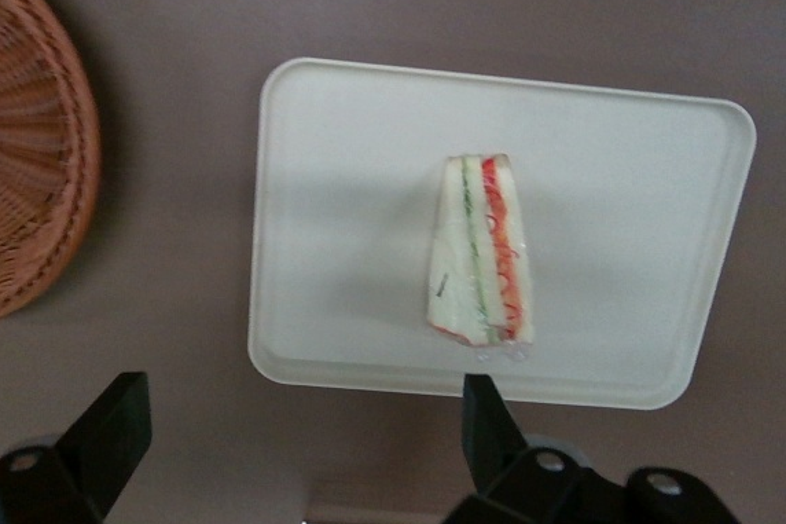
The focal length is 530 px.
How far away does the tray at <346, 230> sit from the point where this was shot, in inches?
The tray at <346, 230> sits 16.8 in from the camera.
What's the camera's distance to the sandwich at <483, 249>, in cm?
The distance between the lens and the sandwich at <483, 249> is 37.7 cm.
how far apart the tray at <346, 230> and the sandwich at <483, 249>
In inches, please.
The tray at <346, 230> and the sandwich at <483, 249> sit about 4.3 in from each other.
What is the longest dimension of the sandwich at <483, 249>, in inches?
Measured along its longest side, the sandwich at <483, 249> is about 5.6 in.
